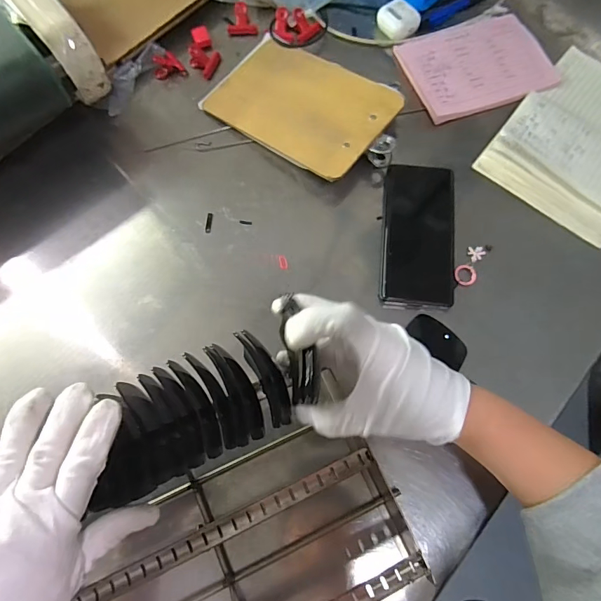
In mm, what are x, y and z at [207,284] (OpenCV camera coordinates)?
(-101, -16, 451)

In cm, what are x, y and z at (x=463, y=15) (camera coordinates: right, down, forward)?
(21.7, -37.7, 57.4)

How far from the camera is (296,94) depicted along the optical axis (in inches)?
20.08

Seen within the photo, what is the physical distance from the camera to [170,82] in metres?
0.558

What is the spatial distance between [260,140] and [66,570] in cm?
44.5

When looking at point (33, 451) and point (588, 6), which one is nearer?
point (33, 451)

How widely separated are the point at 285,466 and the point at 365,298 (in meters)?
0.189

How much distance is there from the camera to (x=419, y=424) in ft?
0.879

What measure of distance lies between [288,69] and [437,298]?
0.338 meters

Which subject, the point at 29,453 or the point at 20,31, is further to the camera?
the point at 20,31

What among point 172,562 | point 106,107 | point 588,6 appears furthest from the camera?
point 588,6

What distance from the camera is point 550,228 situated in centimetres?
46.8

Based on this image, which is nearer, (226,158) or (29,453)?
(29,453)

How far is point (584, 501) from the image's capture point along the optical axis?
24.8cm

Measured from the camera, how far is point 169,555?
30.2 centimetres

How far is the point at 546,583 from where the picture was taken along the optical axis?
29.7 centimetres

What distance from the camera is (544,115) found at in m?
0.490

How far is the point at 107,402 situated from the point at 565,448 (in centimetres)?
30.6

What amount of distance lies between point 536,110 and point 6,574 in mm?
632

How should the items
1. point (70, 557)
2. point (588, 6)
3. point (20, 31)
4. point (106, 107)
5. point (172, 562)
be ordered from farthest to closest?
point (588, 6)
point (106, 107)
point (20, 31)
point (172, 562)
point (70, 557)

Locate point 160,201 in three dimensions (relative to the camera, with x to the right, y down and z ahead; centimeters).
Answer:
(-15.9, -11.0, 47.9)

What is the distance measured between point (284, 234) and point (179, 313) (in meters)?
0.144

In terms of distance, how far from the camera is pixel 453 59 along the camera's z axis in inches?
20.97
